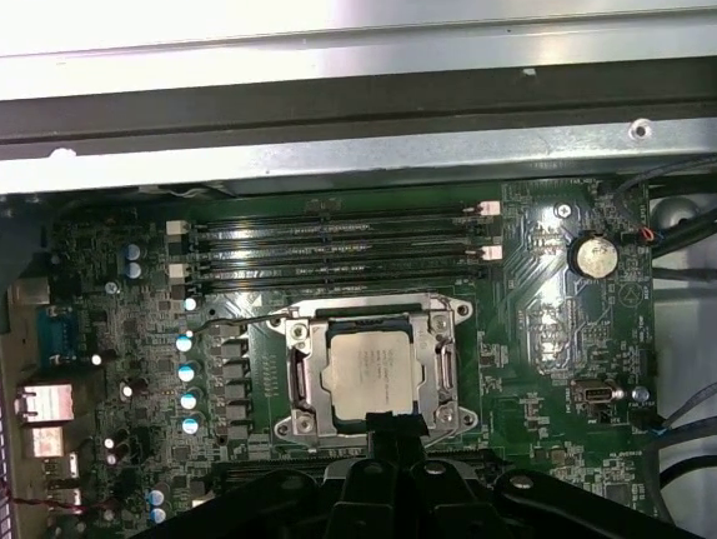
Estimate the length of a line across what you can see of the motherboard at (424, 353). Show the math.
Real span ~ 30.5 cm
Endpoints: (40, 372), (652, 342)
Apparent span = sqrt((652 - 40)**2 + (372 - 342)**2) = 613 px
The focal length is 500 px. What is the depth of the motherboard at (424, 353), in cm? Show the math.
Depth = focal length * real span / apparent span = 500 * 30.5 / 613 = 24.9 cm
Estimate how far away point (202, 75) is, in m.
0.27
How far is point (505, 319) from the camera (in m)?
0.25
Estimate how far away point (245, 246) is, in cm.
24.9
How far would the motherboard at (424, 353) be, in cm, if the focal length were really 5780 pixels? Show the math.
Depth = focal length * real span / apparent span = 5780 * 30.5 / 613 = 287.6 cm
